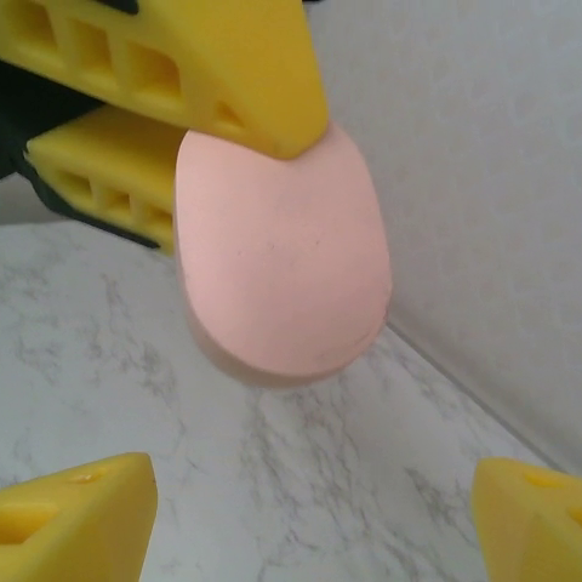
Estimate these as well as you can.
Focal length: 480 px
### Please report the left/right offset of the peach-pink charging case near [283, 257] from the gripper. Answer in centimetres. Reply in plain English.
0.7 cm to the left, more or less.

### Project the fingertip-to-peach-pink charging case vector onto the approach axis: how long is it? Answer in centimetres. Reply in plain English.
It's 1.1 cm.

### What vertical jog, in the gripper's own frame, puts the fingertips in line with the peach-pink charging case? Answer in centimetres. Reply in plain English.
It's 4.1 cm up.

